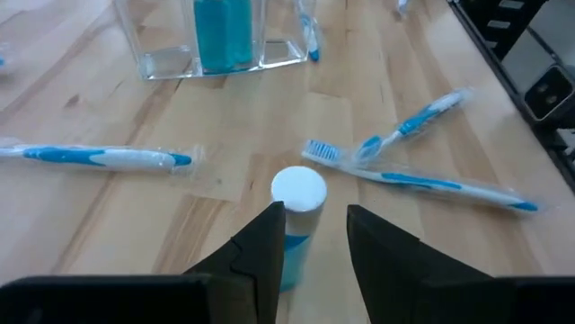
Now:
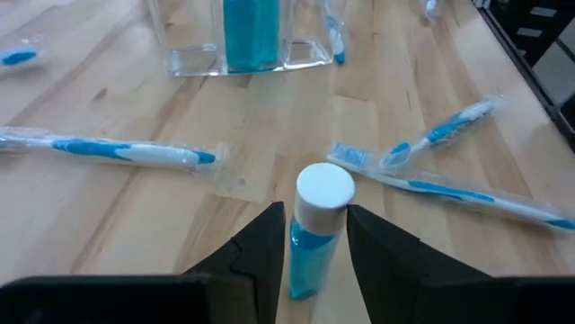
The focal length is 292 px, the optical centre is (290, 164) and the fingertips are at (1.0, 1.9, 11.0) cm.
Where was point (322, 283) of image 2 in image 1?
[298, 278]
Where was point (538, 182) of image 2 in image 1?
[505, 169]
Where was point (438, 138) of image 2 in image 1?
[409, 130]
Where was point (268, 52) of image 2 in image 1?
[242, 53]
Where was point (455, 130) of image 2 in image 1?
[426, 122]
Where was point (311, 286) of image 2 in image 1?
[286, 280]
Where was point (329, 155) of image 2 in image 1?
[303, 151]
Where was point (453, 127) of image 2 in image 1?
[423, 119]
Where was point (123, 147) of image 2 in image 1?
[97, 152]
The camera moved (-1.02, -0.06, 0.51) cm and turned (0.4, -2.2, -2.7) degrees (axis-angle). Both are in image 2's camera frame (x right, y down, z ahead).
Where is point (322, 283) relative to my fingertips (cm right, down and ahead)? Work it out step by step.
Same point in image 1: (298, 278)
Lens distortion: small
With the camera's turn undone = (298, 278) rotated by (-0.4, 2.2, 2.7) degrees = (304, 281)
Shift in x = 304 - 322 = -18 px
Pixels from centre = 304 - 290 = 14 px
Depth = (focal length · move right - pixels from centre · move ahead) / shift = (292 · (-1.02) - 14 · 0.51) / (-18) = (-297.84 - 7.14) / (-18) = -304.98 / (-18) = 16.9 cm
Right of the camera = (x - centre x) · depth / focal length = (322 - 290) · 16.9 / 292 = 1.9 cm
Down from the camera = (y - centre y) · depth / focal length = (283 - 164) · 16.9 / 292 = 6.9 cm
From the fingertips = (right, down, depth) - fingertips = (1.9, 6.9, 16.9) - (1.0, 1.9, 11.0) = (0.9, 5.0, 5.9) cm
If I closed now, would that point be between the fingertips? no
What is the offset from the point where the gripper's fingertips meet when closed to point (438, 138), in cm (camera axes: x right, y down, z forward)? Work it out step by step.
Same point in image 1: (409, 130)
Lens distortion: small, but there's too little parallax to triangulate reliably
Depth ≈ 25.6 cm
Right of the camera ≈ 13.2 cm
Down from the camera ≈ -2.3 cm
From the fingertips = (right, down, depth) - fingertips = (13.2, -2.3, 25.6) - (1.0, 1.9, 11.0) = (12.2, -4.2, 14.6) cm
If I closed now, would that point be between the fingertips? no
